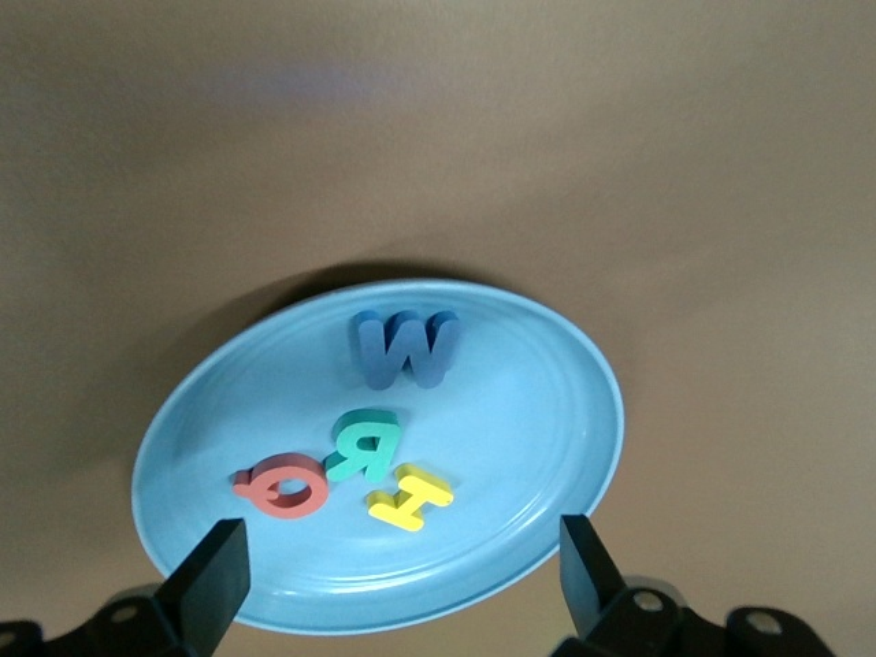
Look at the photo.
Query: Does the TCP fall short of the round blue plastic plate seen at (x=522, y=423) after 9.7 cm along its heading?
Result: nope
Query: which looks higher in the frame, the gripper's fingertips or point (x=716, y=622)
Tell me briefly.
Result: The gripper's fingertips are higher in the frame.
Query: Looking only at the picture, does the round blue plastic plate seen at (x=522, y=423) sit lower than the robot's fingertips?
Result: Nope.
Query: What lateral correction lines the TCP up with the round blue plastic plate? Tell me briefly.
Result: Probably 4.8 cm right.
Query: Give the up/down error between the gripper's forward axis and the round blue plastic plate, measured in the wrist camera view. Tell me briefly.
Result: Looks like 1.0 cm up.
